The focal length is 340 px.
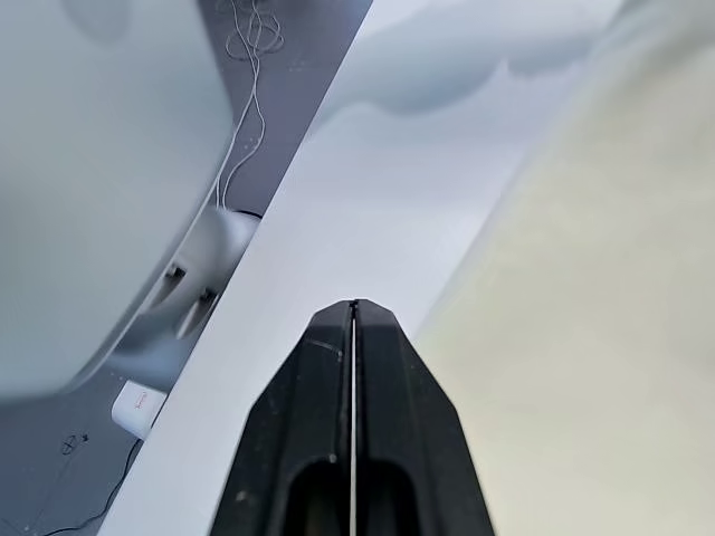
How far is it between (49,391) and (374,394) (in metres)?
0.100

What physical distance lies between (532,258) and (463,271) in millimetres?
24

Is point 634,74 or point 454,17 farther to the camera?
point 454,17

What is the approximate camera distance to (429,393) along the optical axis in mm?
62

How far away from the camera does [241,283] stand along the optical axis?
0.152m

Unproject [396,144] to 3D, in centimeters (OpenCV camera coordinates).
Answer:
(1.9, -7.1, 16.8)

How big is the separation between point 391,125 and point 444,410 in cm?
15.5

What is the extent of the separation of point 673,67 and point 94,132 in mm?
219

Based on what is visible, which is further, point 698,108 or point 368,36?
point 368,36

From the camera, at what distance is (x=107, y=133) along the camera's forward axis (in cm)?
9.3

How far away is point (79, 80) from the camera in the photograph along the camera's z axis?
8.6cm

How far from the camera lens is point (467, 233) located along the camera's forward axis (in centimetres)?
13.2

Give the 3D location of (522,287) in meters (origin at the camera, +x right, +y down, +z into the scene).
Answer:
(0.056, 0.000, 0.115)

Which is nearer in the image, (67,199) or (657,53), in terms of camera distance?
(67,199)

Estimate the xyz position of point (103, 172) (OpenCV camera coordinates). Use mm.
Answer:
(-71, -32, 94)

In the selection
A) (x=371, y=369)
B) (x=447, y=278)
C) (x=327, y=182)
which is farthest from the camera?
(x=327, y=182)

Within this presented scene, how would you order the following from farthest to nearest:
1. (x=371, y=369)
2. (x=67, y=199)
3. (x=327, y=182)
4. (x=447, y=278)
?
1. (x=327, y=182)
2. (x=447, y=278)
3. (x=67, y=199)
4. (x=371, y=369)

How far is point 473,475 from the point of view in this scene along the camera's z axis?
0.175ft

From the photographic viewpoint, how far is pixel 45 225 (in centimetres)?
8.6

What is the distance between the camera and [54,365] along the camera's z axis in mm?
96

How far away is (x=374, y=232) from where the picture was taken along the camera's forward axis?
147 mm

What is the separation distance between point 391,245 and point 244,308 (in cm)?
6.9

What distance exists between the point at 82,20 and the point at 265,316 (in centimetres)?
10.3
